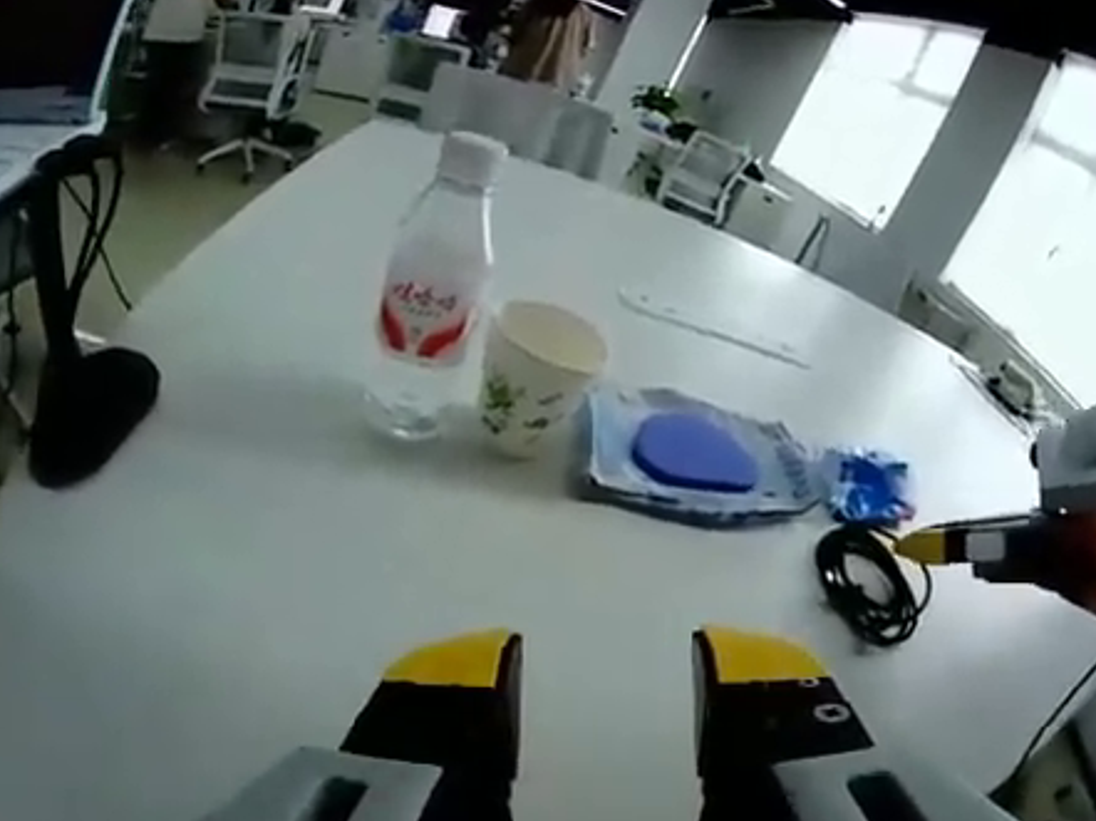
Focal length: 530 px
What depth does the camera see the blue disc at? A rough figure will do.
Around 380 millimeters.
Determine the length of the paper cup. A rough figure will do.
About 94 millimeters, I think.
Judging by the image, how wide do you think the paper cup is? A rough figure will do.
Best guess: 62 millimeters.
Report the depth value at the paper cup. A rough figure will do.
The paper cup sits about 286 millimeters away.
